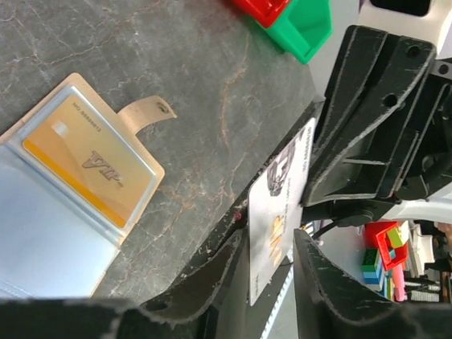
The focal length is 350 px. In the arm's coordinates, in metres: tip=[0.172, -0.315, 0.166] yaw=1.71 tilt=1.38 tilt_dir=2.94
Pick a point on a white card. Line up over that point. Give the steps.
White card: at (275, 194)
Going straight down, the gripper lands at: (72, 258)
Error right in the picture ≈ -0.003 m
Error up in the picture ≈ 0.018 m
Picture right, in the arm's axes = (cos(yaw), sin(yaw)) = (cos(1.71), sin(1.71)) = (-0.139, 0.990)
Picture up, in the arm's axes = (-sin(yaw), cos(yaw)) = (-0.990, -0.139)
Move = error right × picture right + error up × picture up = -0.003 × (-0.139, 0.990) + 0.018 × (-0.990, -0.139) = (-0.017, -0.005) m
New position = tip + move = (0.172, -0.315) + (-0.017, -0.005) = (0.155, -0.320) m
Length of the move = √((-0.017)² + (-0.005)²) = 0.018 m
Already lined up (within 0.02 m)? 0.018 < 0.02, so yes
